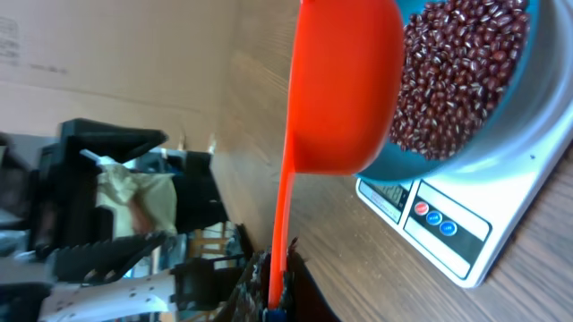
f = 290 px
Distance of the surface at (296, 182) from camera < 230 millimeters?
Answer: no
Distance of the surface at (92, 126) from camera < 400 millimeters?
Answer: yes
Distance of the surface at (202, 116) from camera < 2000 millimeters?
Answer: yes
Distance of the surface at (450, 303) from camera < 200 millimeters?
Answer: no
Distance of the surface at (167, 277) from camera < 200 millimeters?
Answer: no
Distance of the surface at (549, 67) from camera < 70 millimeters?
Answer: no
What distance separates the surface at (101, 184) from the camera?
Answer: The camera sees the surface at (101, 184) at a depth of 282 millimeters.
